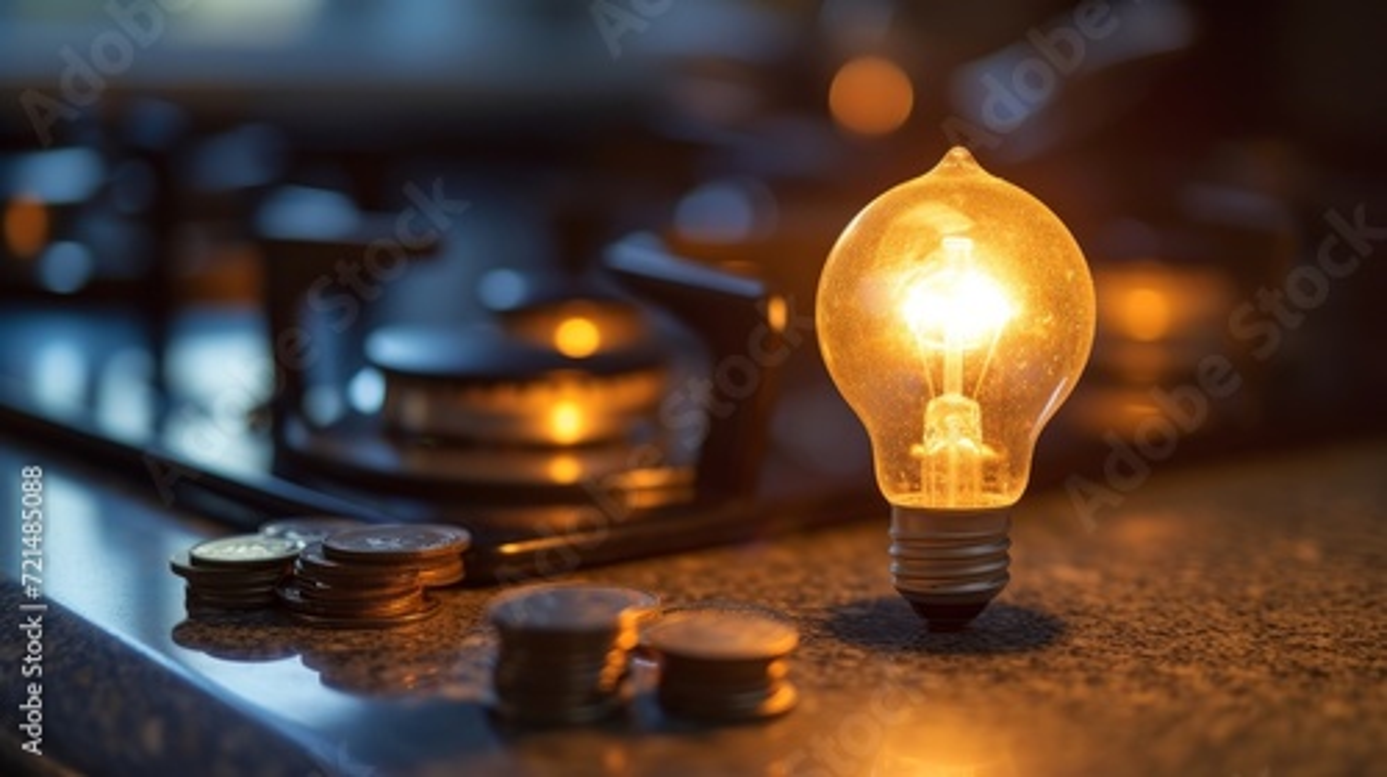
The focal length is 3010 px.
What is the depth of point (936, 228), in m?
0.628
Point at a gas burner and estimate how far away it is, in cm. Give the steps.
Location: (517, 409)
Opposite edges: (287, 425), (667, 392)
Apparent size = sqrt((667 - 287)**2 + (425 - 392)**2) = 381 px
Physical size ~ 9.7 cm
Depth = focal length * physical size / apparent size = 3010 * 9.7 / 381 = 76.6 cm
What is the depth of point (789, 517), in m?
0.753
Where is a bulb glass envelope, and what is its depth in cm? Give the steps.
Location: (955, 331)
Opposite edges: (950, 506), (961, 148)
Apparent size = sqrt((961 - 950)**2 + (506 - 148)**2) = 358 px
Physical size ~ 7.5 cm
Depth = focal length * physical size / apparent size = 3010 * 7.5 / 358 = 63.1 cm
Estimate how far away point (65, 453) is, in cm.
83.0
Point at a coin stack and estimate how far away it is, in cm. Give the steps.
Location: (373, 575)
Opposite edges: (281, 598), (467, 545)
Apparent size = sqrt((467 - 281)**2 + (598 - 545)**2) = 193 px
Physical size ~ 4.1 cm
Depth = focal length * physical size / apparent size = 3010 * 4.1 / 193 = 63.9 cm
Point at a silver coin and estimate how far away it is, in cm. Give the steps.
Location: (245, 550)
Opposite edges: (190, 553), (300, 548)
Apparent size = sqrt((300 - 190)**2 + (553 - 548)**2) = 110 px
Physical size ~ 2.4 cm
Depth = focal length * physical size / apparent size = 3010 * 2.4 / 110 = 65.7 cm
